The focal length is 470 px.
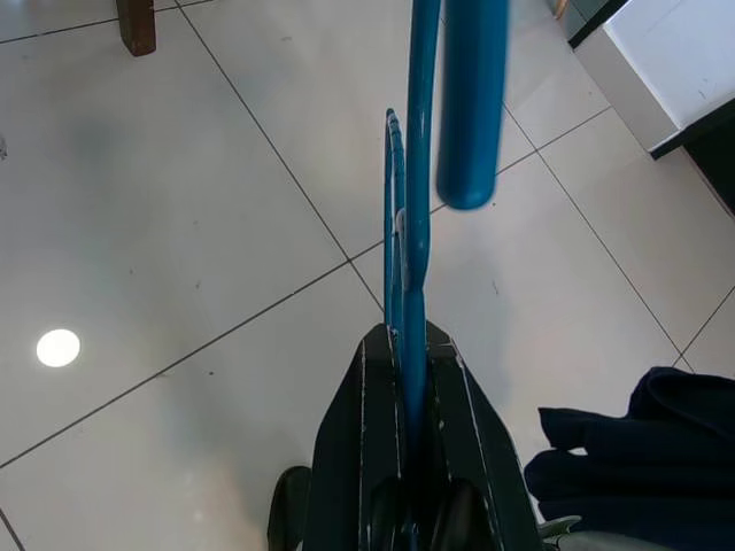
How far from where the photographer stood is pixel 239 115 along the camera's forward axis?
874 mm

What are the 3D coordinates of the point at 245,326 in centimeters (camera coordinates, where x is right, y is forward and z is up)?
(-20.4, 76.0, -8.9)

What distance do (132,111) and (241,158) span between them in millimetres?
200

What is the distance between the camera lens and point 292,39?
957 mm

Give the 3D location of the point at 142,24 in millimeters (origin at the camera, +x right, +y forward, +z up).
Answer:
(-392, 805, 422)

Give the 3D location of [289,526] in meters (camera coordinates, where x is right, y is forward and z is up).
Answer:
(-0.113, 0.645, -0.351)

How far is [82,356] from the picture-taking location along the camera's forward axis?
66.8 centimetres

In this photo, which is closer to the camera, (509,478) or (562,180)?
(509,478)

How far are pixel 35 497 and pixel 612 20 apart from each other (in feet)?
5.006

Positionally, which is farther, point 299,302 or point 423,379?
point 299,302

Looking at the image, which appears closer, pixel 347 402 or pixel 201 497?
pixel 347 402

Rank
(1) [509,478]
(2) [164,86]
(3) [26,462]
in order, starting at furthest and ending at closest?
(2) [164,86]
(3) [26,462]
(1) [509,478]

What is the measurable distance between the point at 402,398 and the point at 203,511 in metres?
0.708

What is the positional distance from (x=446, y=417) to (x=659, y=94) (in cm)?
143.8

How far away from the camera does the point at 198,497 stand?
0.665m

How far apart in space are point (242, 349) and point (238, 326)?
3.8cm

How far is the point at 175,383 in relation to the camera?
69.8 centimetres

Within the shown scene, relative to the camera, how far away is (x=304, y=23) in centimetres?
97.9

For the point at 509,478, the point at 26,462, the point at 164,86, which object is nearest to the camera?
the point at 509,478

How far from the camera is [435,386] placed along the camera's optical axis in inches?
2.98

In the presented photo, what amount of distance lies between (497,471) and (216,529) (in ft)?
2.369

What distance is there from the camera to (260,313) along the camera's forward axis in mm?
777

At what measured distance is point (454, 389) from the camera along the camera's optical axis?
2.97 inches
